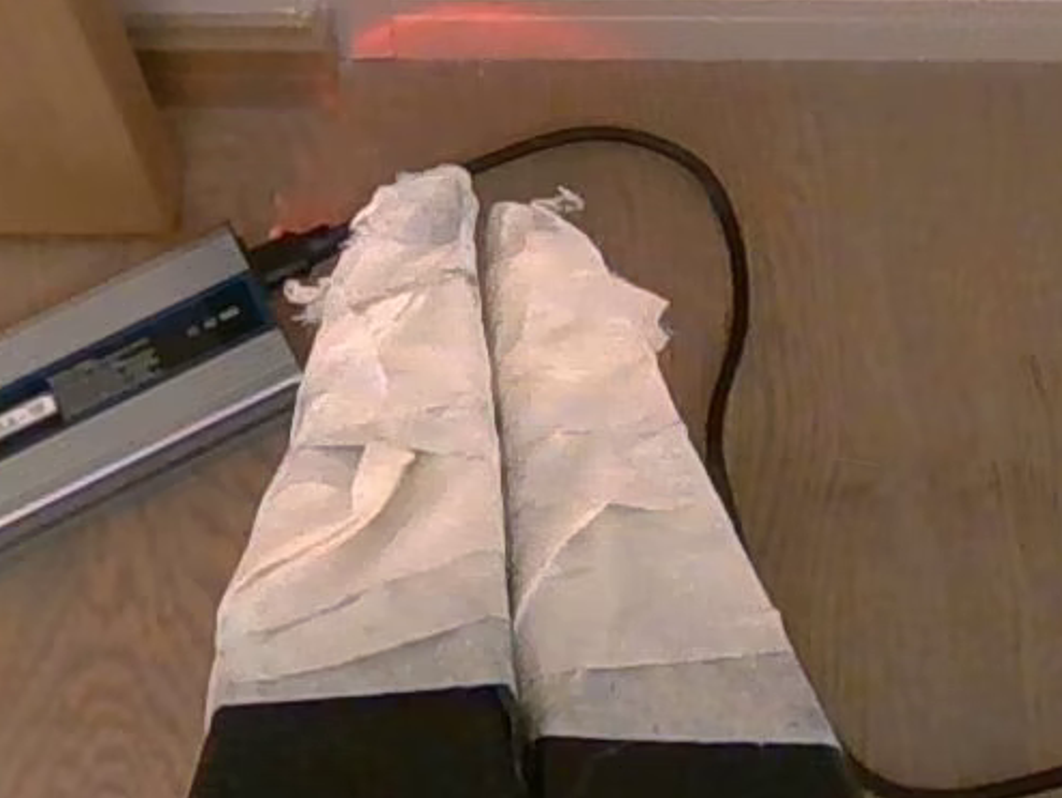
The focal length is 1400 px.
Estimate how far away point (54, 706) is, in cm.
73.7
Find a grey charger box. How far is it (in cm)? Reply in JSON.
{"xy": [151, 368], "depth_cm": 75.5}
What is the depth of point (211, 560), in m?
0.763
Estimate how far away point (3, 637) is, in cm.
75.6
